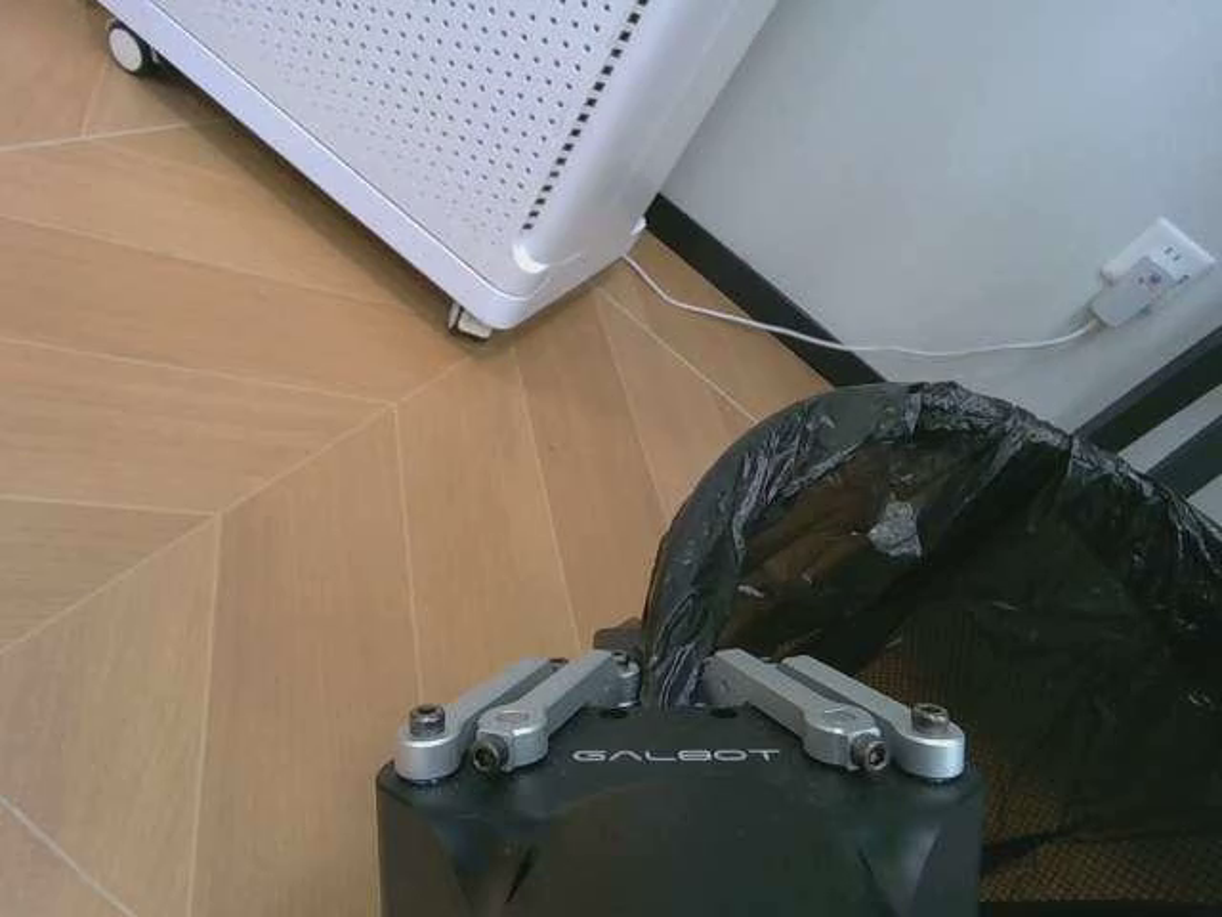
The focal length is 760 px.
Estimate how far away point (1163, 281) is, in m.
0.910
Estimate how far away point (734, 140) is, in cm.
107.5
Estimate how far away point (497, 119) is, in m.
0.641
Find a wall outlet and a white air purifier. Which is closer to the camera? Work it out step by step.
Wall outlet: at (1159, 258), depth ≈ 91.0 cm
White air purifier: at (503, 138), depth ≈ 64.7 cm
Comparison: 64.7 < 91.0
Answer: white air purifier
